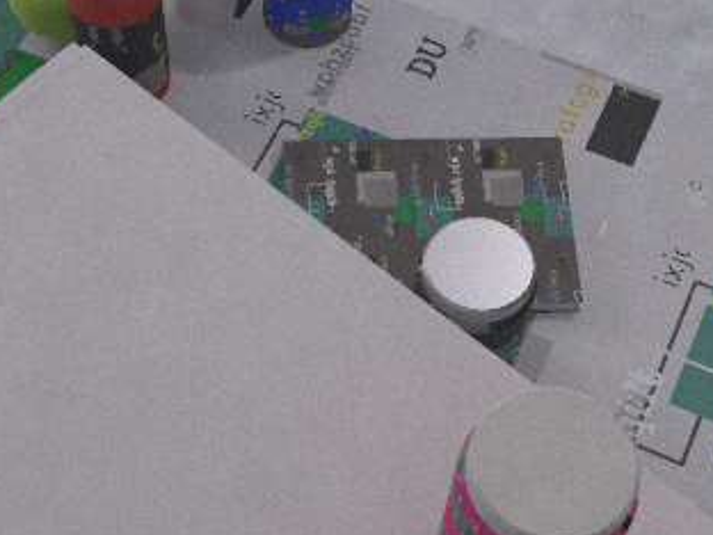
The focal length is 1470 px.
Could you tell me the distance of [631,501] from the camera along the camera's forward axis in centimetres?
58.5

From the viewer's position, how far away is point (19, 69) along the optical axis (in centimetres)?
111.9

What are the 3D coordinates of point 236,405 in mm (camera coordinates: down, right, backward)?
(69, -60, -731)

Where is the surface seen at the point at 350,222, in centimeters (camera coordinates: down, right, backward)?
(-3.1, -0.4, -104.2)

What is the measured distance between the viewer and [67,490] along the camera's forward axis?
0.704 metres

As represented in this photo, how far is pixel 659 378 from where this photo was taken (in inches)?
39.56

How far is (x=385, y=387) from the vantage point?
2.429 feet

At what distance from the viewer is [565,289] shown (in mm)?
1021

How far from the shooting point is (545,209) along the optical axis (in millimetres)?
1055

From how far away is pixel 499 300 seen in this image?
0.872 metres

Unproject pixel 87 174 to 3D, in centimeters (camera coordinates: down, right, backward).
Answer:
(-5.1, -14.7, -80.0)

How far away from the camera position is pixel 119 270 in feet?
2.524
